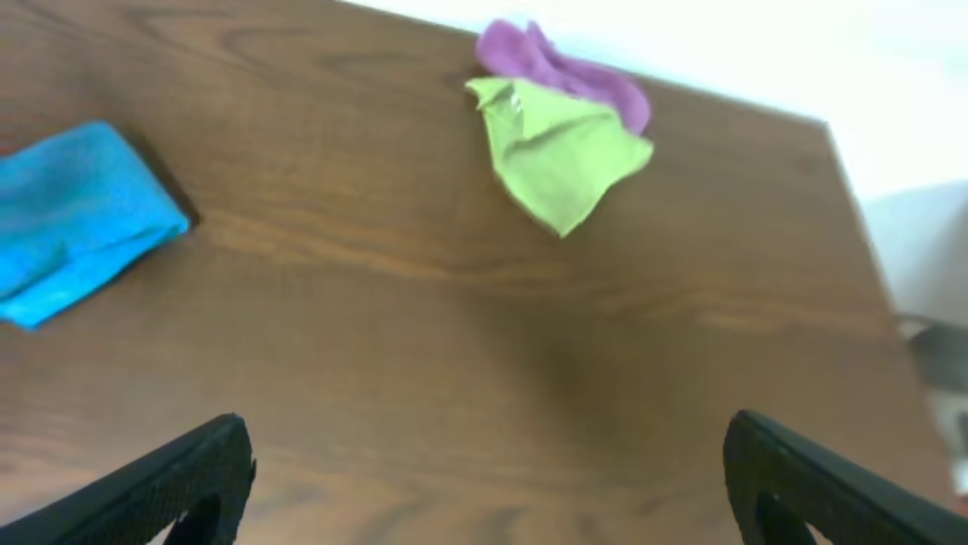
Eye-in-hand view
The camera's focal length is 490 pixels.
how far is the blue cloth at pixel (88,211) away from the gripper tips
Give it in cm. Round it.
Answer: 40 cm, roughly.
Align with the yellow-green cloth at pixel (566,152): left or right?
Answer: Right, judging by the image.
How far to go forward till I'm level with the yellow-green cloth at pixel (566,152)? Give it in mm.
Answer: The yellow-green cloth at pixel (566,152): 428 mm.
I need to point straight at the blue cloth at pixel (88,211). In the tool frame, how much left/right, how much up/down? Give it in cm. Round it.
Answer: Move the gripper 29 cm left and 4 cm down.
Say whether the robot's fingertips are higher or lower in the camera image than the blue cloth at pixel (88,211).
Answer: The robot's fingertips are lower in the camera image.
